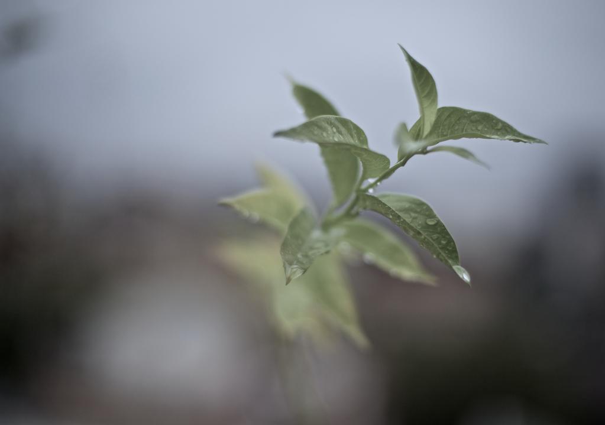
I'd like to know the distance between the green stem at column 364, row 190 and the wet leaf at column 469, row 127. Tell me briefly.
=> Around 4.6 cm.
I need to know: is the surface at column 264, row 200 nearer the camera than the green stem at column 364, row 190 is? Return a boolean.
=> false
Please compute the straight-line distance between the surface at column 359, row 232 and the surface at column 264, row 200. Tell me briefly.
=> ~4.7 cm
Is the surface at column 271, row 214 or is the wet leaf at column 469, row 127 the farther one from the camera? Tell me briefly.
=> My answer is the surface at column 271, row 214.
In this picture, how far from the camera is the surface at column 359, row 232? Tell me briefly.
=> About 27.2 cm from the camera.
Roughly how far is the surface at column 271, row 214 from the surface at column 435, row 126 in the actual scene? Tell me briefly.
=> Approximately 10.1 cm.
